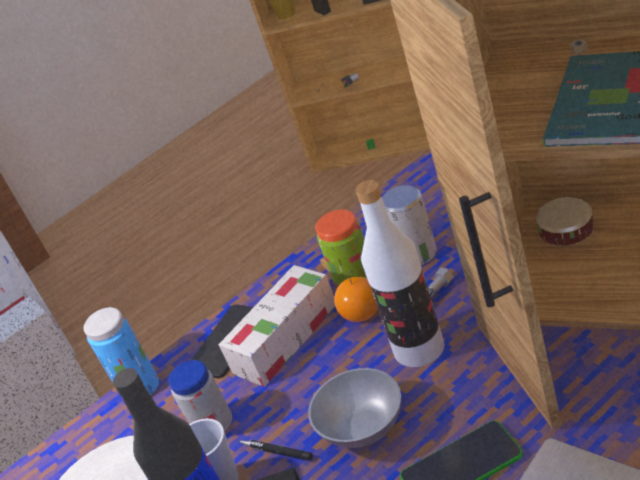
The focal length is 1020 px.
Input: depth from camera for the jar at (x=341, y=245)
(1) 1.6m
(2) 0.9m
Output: (1) 1.6m
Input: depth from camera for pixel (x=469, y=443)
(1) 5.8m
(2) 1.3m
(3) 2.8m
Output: (2) 1.3m
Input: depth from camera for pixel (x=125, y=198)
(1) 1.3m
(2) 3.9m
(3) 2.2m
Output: (2) 3.9m
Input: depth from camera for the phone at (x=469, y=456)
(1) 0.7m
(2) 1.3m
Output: (2) 1.3m
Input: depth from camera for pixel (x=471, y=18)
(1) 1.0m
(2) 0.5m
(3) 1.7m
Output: (1) 1.0m
